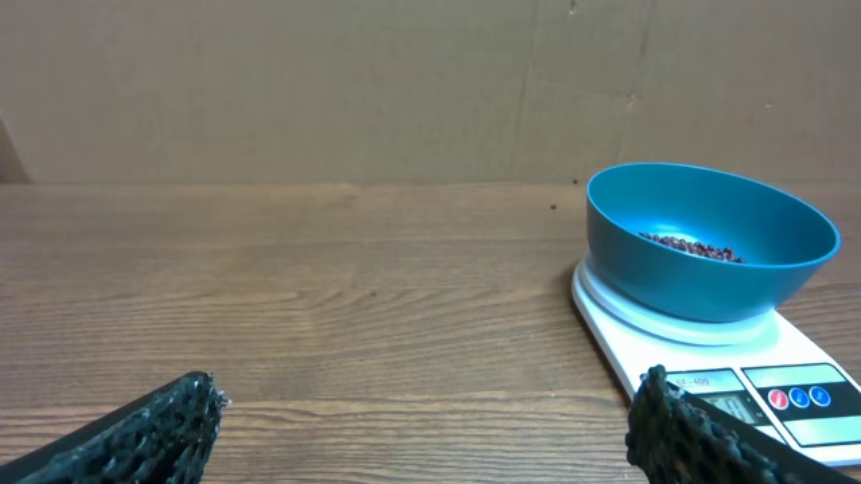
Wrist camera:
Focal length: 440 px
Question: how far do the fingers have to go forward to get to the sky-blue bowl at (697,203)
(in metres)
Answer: 0.301 metres

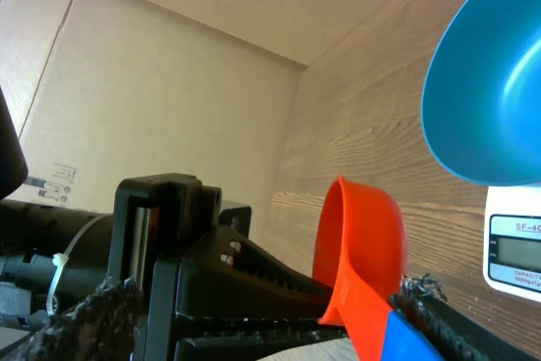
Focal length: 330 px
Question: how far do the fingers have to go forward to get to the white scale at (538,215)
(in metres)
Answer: 0.140 metres

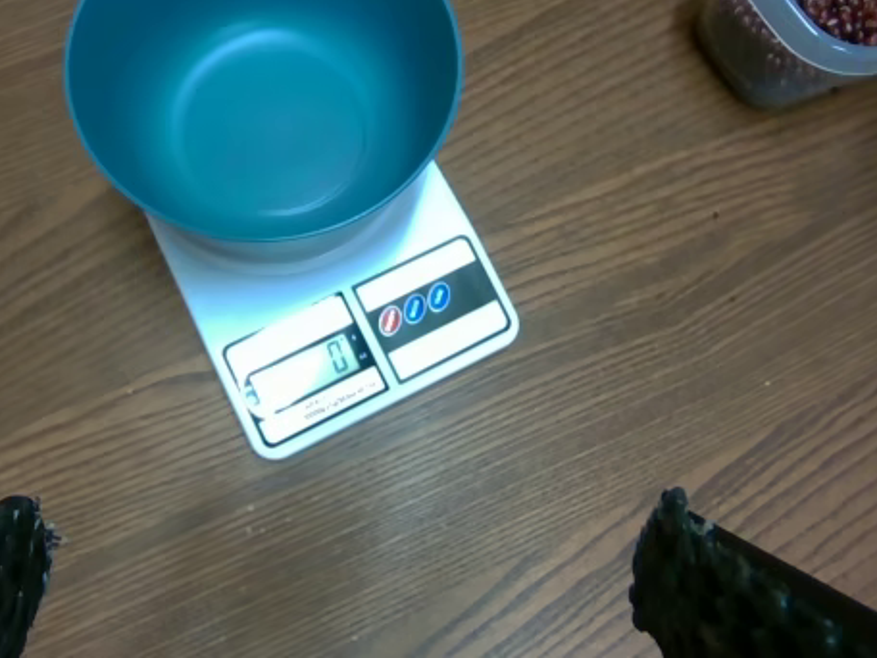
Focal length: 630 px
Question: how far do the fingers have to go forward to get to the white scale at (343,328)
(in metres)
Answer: 0.213 metres

